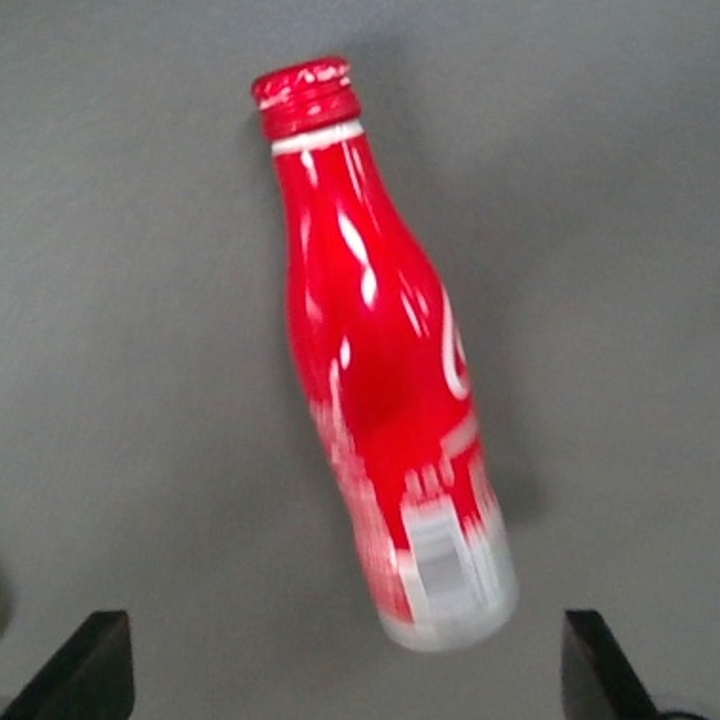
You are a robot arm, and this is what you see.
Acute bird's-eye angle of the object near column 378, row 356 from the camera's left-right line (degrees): 74 deg
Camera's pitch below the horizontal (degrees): 72 deg
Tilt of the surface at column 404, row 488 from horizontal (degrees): 9 deg
